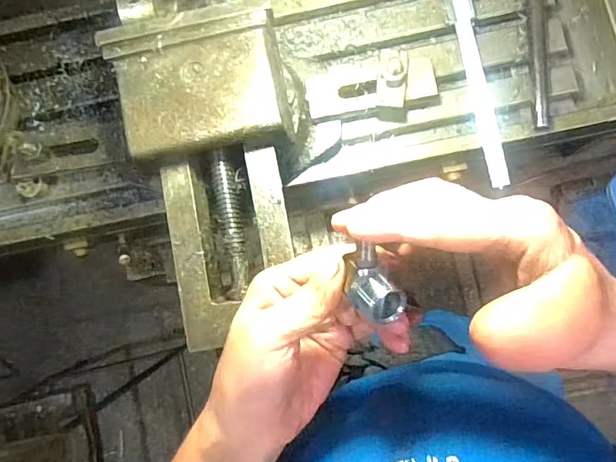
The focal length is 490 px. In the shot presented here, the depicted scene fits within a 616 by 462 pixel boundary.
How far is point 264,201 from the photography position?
390 mm

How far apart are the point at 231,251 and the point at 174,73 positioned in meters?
0.145

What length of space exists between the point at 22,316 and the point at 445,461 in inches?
57.05

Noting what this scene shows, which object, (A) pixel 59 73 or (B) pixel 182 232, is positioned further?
(A) pixel 59 73

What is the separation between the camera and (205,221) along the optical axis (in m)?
0.414

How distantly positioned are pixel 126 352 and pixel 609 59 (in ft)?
4.212

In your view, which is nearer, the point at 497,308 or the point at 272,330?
the point at 497,308

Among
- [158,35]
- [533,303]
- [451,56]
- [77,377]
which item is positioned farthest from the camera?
[77,377]

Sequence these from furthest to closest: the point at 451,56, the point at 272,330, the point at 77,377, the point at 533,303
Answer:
the point at 77,377, the point at 451,56, the point at 272,330, the point at 533,303

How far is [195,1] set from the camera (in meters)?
0.420

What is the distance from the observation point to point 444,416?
291 millimetres

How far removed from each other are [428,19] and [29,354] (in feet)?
4.610

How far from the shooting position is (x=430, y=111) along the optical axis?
0.473 metres

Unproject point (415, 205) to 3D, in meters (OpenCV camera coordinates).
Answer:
(0.056, -0.014, 0.258)

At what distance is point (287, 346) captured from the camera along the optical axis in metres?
0.254

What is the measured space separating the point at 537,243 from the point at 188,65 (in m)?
0.281

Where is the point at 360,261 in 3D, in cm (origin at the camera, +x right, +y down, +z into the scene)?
(2.6, 1.4, 24.9)

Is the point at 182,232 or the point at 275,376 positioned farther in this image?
the point at 182,232

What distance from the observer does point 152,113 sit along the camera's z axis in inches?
14.63

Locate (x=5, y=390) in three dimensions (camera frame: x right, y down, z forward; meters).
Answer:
(-0.866, 0.454, 1.435)

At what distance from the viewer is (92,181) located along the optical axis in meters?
0.501

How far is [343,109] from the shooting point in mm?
452

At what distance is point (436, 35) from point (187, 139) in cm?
27.9
